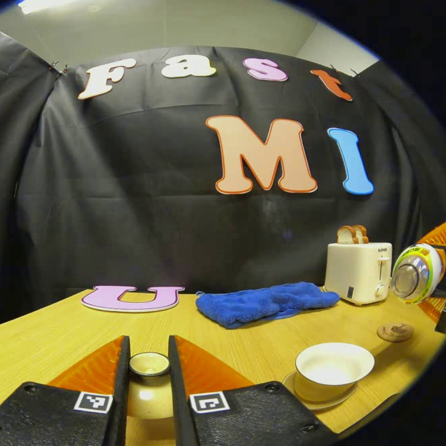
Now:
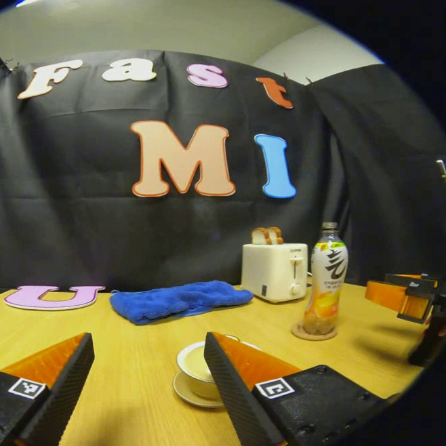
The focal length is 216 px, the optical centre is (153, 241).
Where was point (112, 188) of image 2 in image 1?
[193, 185]
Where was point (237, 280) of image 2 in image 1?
[321, 282]
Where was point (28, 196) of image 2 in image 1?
[104, 195]
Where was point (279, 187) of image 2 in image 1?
[358, 183]
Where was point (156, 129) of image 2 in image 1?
[231, 124]
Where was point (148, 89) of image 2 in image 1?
[213, 84]
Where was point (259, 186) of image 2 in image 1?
[339, 181]
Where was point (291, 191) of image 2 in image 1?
[370, 187]
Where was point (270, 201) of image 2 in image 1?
[350, 198]
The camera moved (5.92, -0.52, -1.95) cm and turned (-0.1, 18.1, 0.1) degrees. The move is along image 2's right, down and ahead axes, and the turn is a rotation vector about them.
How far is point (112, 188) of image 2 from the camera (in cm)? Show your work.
Same point in image 1: (193, 185)
Lens distortion: too large to triangulate
Estimated depth ≈ 76.5 cm
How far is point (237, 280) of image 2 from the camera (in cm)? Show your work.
Same point in image 1: (321, 282)
Lens distortion: too large to triangulate
Estimated depth ≈ 82.8 cm
